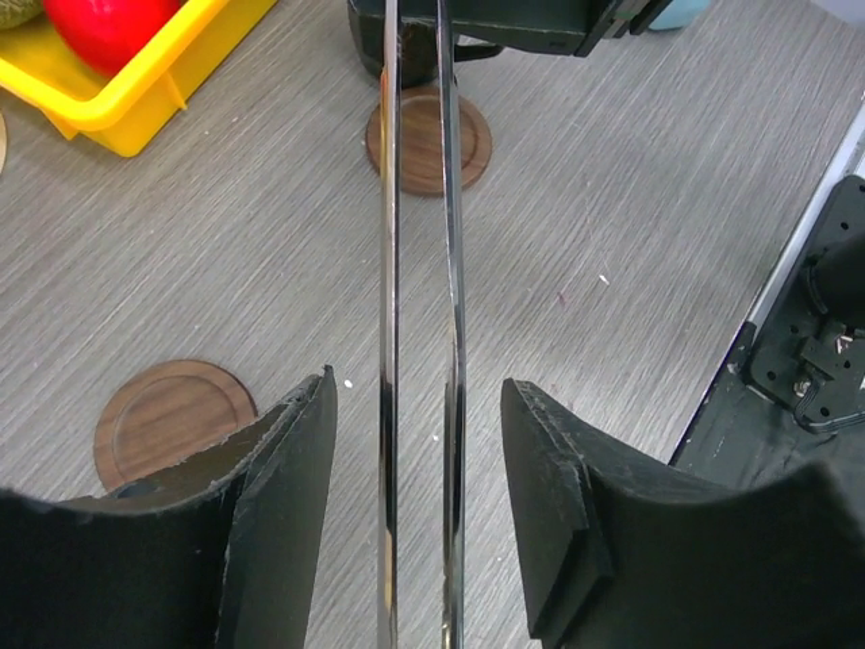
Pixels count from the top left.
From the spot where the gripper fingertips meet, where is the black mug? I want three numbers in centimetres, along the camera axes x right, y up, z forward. (-0.6, 20.2, 20.1)
